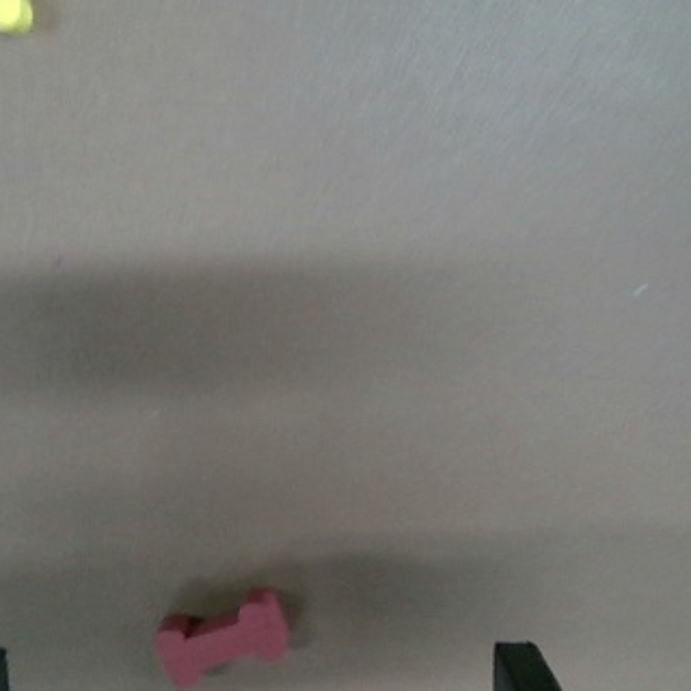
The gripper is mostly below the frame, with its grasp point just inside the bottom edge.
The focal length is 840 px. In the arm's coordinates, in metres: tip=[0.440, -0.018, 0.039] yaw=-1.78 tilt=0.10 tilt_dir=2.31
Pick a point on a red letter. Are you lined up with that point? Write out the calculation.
Red letter: at (223, 638)
Spot straight below the gripper: (273, 563)
Gap right in the image ≈ -0.012 m
Gap up in the image ≈ -0.017 m
Image right, in the arm's axes = (cos(yaw), sin(yaw)) = (cos(-1.78), sin(-1.78)) = (-0.208, -0.978)
Image up, in the arm's axes = (-sin(yaw), cos(yaw)) = (0.978, -0.208)
Move = gap right × image right + gap up × image up = -0.012 × (-0.208, -0.978) + (-0.017) × (0.978, -0.208) = (-0.014, 0.015) m
Target = tip + move = (0.440, -0.018) + (-0.014, 0.015) = (0.426, -0.003) m
Distance to move = √((-0.014)² + 0.015²) = 0.021 m
Lined up (within 0.02 m)? 0.021 ≥ 0.02, so no
